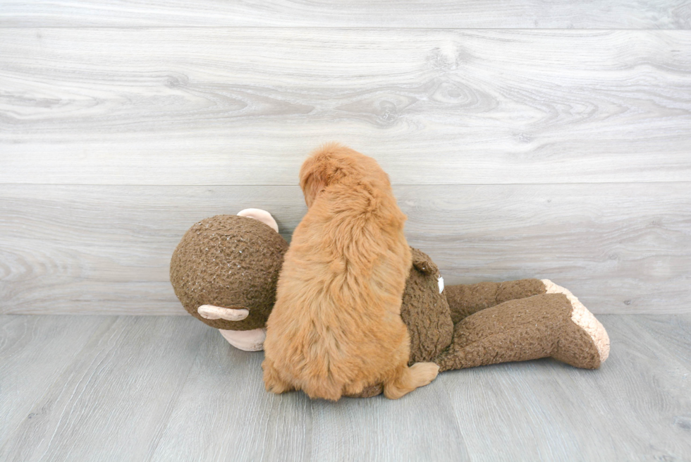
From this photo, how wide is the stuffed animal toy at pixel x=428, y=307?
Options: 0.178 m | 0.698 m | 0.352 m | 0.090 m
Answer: 0.178 m
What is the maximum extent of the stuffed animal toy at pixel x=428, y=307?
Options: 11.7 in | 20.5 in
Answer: 20.5 in
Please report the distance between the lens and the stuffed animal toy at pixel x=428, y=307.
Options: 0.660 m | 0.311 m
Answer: 0.660 m
